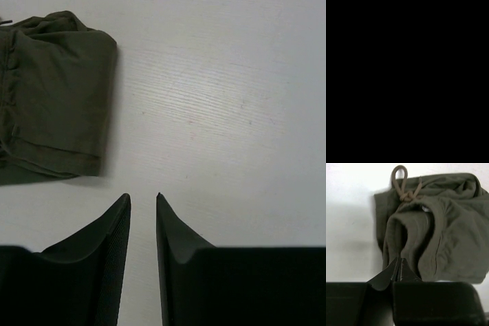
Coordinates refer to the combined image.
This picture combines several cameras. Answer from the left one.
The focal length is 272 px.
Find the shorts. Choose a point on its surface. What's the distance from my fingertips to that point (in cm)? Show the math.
Where the fingertips would meet: at (140, 199), depth ≈ 14.9 cm
Shorts: at (23, 97), depth ≈ 34.0 cm
Forward = object depth - fingertip depth = 34.0 - 14.9 = 19.1 cm
Right of the fingertips ≈ -15.7 cm
Down from the fingertips ≈ -10.8 cm
Distance = sqrt(forward^2 + right^2 + down^2) = sqrt(19.1^2 + (-15.7)^2 + (-10.8)^2) = 27.0 cm
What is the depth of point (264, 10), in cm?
35.0
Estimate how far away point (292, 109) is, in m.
0.341
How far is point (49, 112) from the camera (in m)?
0.326
